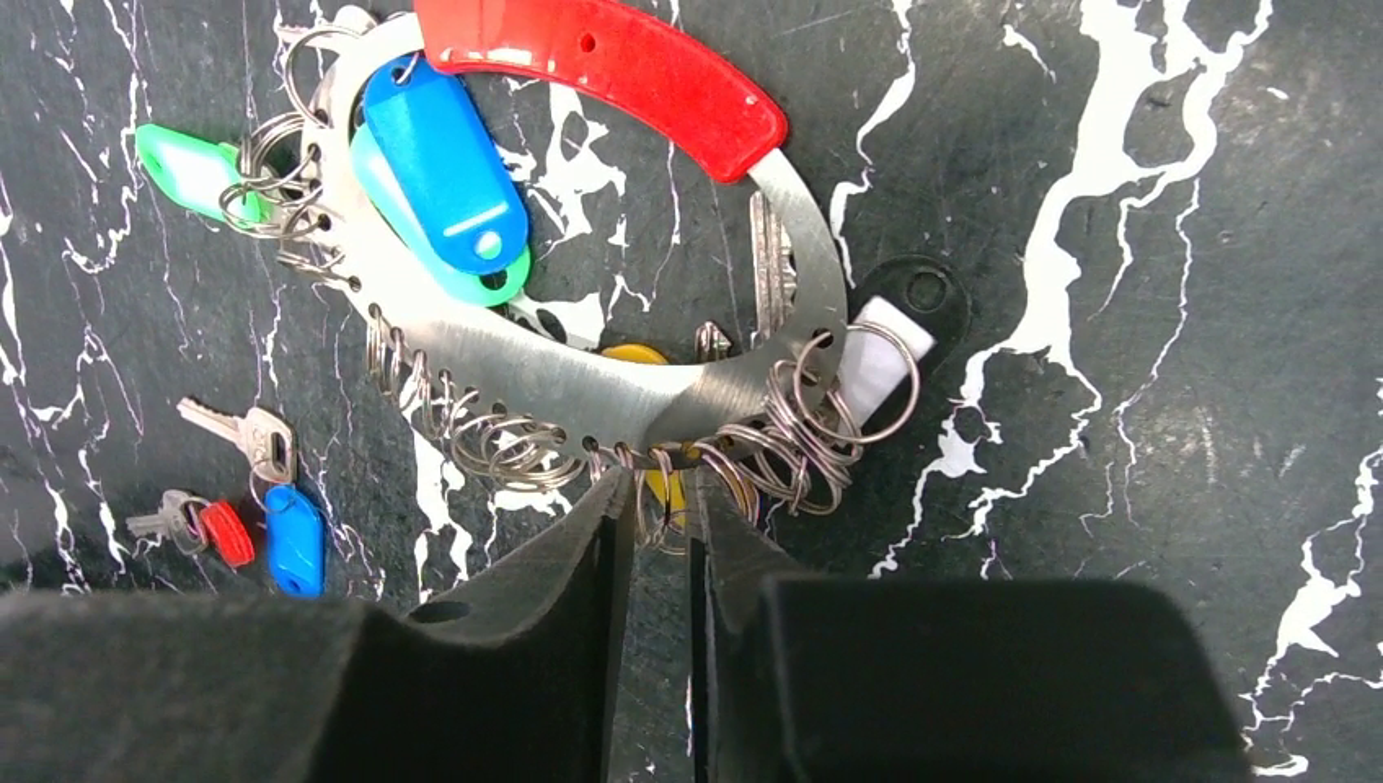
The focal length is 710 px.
Input: Is the claim 'the bare silver key at (256,431) is nearer the camera than the red grip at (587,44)' true?
Output: No.
Input: To switch this shot from landscape to portrait, suppose you rotate it a quarter turn to the left, counterclockwise. Would the green tag at (189,163) then sit below or above the red grip?
Output: Below.
Input: Reading the picture like a line of English text, which of the red grip or the green tag at (189,163) would you reach last?
Output: The red grip.
Input: If a depth image from this camera shows near things brighter, would the red grip appear darker than the bare silver key at (256,431)?
Output: No.
Input: Could the gripper sweep through the whole right half of the photo and hit the blue tag at (419,113)?
Output: No.
Input: If one arm comes in from the left edge of the photo and another from the right, which arm is nearer to the blue tag at (419,113), left or right?
Output: Left.
